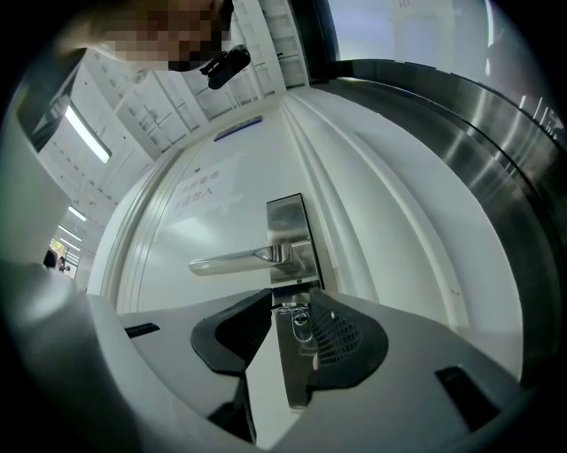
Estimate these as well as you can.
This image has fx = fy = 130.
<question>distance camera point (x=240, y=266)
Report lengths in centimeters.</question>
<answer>14.0 cm</answer>
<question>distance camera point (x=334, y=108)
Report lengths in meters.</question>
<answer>0.416 m</answer>
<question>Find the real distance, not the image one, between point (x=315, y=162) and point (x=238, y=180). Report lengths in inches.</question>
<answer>8.3 in</answer>
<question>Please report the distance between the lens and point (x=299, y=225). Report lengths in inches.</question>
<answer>8.3 in</answer>
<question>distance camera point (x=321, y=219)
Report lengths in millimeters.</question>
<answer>198 mm</answer>
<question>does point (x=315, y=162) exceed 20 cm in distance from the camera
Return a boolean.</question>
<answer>true</answer>
